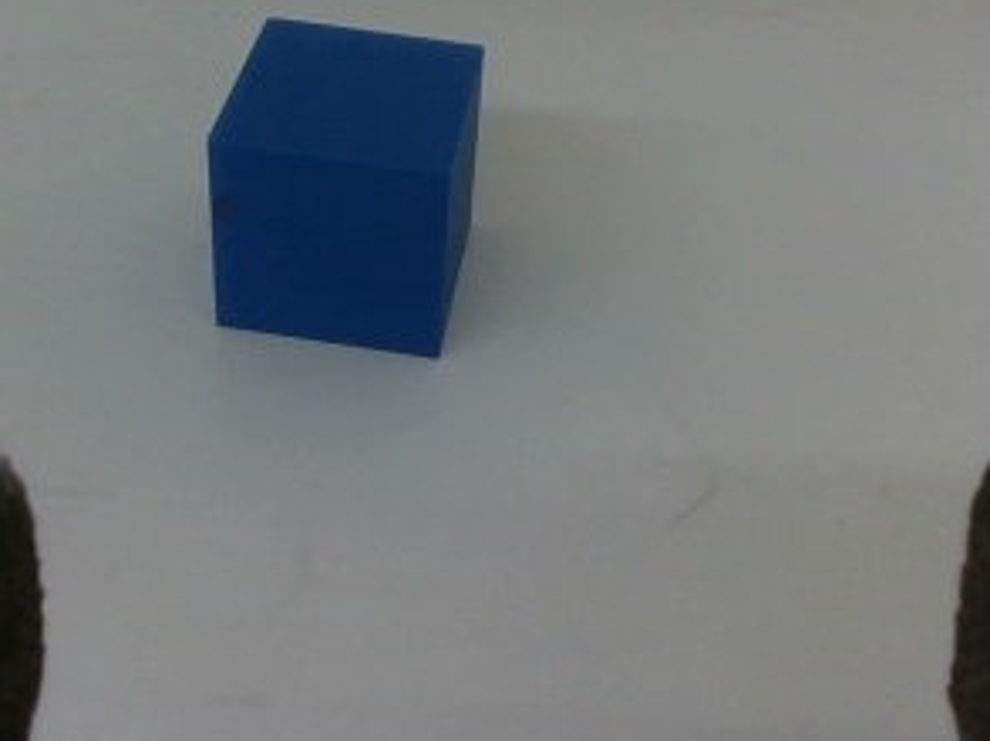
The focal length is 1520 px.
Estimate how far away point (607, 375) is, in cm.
32.3
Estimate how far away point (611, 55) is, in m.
0.434
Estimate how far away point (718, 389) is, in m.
0.321
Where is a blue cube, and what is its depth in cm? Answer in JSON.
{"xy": [348, 119], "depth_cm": 30.9}
